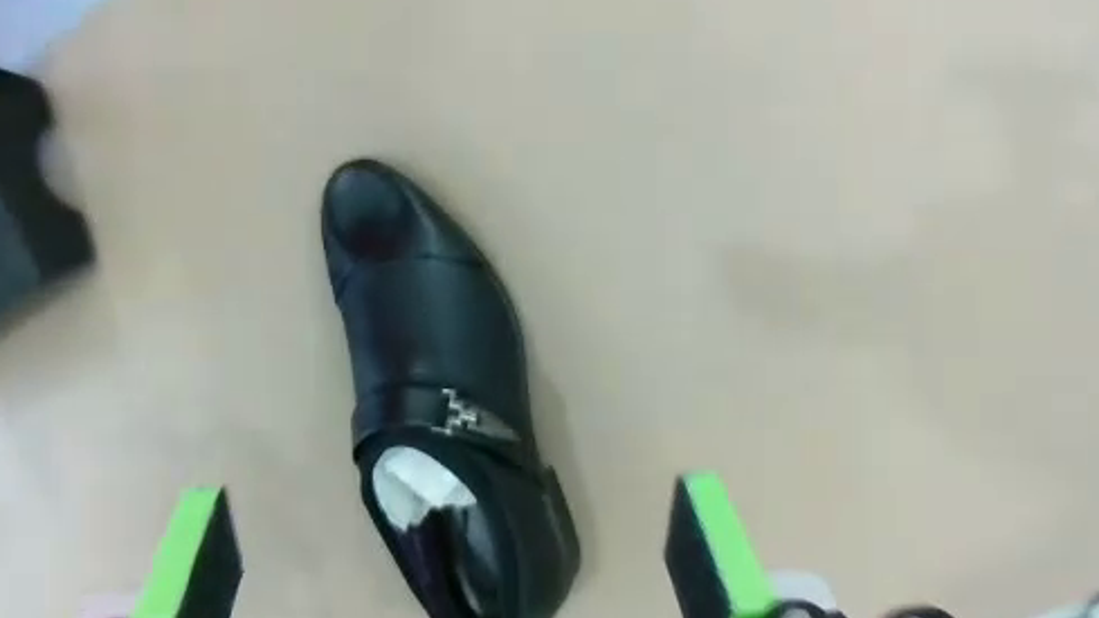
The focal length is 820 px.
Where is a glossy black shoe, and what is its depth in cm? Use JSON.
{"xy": [464, 497], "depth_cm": 37.6}
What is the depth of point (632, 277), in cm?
41.7
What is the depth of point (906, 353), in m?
0.356
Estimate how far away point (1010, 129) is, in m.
0.325
